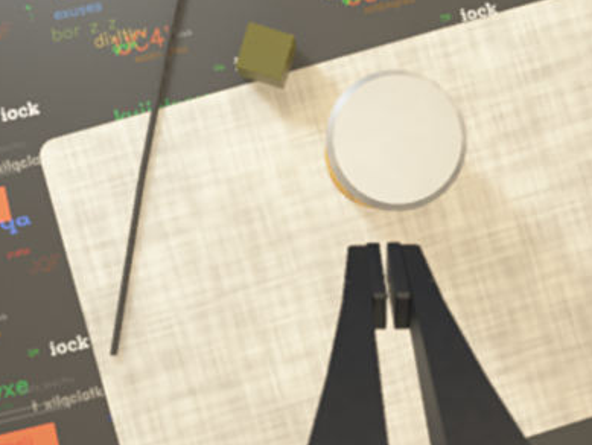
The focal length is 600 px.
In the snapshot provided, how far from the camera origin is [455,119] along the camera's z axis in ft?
0.981

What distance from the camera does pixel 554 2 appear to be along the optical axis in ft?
1.314

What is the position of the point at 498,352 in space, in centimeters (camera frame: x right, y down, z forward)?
(14.1, 9.0, 41.2)

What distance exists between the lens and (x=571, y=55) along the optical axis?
0.402m

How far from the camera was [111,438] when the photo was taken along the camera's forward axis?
427mm

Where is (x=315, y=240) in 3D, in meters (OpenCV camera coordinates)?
(0.014, 0.012, 0.415)

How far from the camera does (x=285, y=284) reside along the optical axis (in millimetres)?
417

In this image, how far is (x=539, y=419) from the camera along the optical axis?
0.412m

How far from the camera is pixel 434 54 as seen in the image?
1.333ft

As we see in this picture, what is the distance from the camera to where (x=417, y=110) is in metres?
0.300
